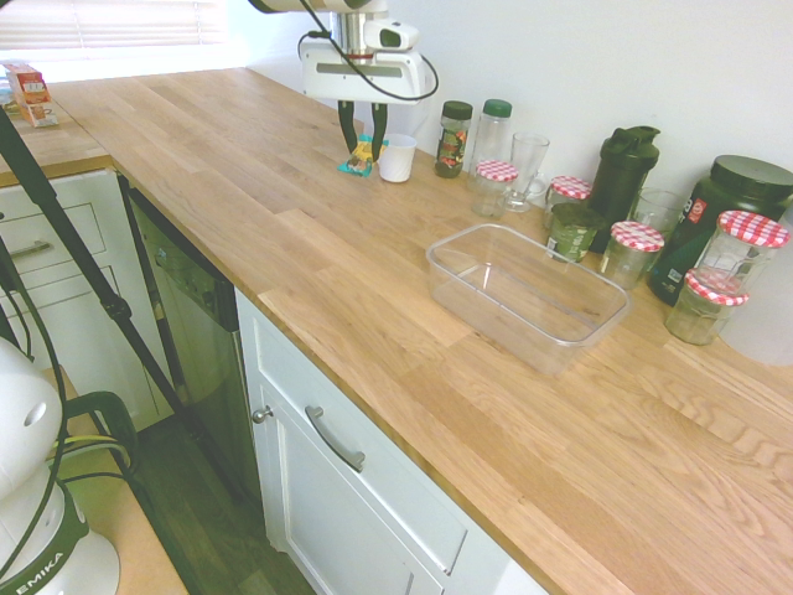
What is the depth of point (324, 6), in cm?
62.4
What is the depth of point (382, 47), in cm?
70.4
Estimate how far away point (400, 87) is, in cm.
74.2
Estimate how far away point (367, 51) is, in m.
0.723
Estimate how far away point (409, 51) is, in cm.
70.9
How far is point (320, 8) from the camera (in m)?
0.629
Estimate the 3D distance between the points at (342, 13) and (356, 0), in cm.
8.5
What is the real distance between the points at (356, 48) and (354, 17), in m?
0.042
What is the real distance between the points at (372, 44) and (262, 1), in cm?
15.6
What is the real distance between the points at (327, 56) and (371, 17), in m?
0.097
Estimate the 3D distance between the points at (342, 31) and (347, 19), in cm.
1.8
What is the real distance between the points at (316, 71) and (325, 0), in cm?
16.3
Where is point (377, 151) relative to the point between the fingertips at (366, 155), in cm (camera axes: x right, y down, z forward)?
2.0, 0.0, -2.2
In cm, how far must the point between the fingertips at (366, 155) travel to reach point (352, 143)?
3.2
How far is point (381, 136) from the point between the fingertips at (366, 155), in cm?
4.6
